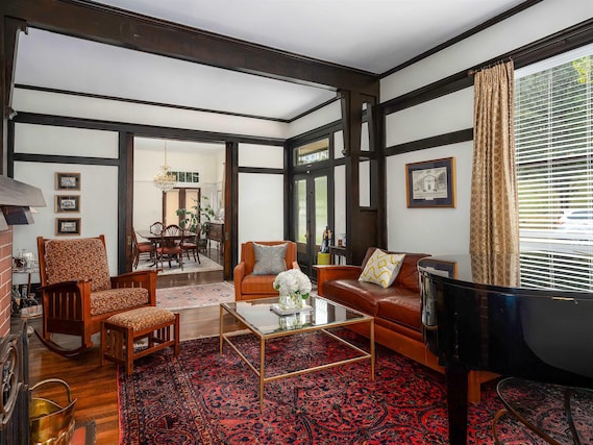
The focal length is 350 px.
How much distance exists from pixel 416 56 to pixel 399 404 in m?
3.76

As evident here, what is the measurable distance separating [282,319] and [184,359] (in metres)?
1.00

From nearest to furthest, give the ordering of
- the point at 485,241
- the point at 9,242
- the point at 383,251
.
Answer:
the point at 9,242, the point at 485,241, the point at 383,251

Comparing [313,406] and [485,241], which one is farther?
[485,241]

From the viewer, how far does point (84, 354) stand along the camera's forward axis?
10.4 ft

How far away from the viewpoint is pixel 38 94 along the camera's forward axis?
5045mm

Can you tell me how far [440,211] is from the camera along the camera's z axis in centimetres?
402

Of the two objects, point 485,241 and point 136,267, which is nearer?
point 485,241

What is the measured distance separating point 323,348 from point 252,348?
67cm

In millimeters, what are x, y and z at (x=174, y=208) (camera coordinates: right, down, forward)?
(-3942, -439, 11196)

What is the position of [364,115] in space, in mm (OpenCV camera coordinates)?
(956, -1519, 4978)

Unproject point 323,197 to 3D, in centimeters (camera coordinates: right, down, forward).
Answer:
(48, -45, 627)

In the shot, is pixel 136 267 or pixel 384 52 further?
pixel 136 267

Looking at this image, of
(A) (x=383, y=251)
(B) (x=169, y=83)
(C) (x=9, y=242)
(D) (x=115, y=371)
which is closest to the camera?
(C) (x=9, y=242)

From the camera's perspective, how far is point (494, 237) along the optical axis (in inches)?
128

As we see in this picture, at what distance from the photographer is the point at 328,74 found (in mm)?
4357

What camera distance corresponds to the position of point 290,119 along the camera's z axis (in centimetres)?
700

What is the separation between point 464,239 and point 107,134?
5.34 metres

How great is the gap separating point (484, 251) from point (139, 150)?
31.3 feet

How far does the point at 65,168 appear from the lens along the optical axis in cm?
520

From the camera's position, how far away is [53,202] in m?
5.12

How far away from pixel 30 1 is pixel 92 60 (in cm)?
144

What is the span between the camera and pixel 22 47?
386cm
